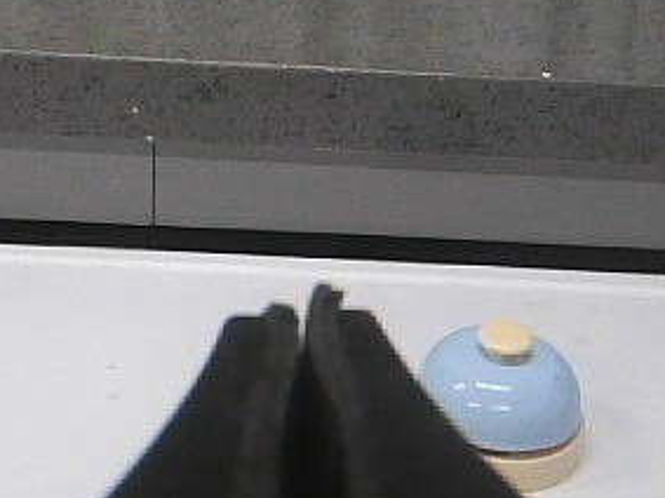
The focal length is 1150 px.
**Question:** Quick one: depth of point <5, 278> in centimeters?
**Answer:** 51.8

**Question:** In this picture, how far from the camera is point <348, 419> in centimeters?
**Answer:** 9.7

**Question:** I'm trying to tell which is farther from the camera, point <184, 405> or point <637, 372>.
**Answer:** point <637, 372>

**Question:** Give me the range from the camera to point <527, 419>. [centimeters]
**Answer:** 41.0

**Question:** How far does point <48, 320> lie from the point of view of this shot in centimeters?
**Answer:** 48.9

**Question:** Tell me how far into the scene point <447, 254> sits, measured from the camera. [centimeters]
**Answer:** 56.8

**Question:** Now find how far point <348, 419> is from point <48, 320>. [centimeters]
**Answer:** 41.1

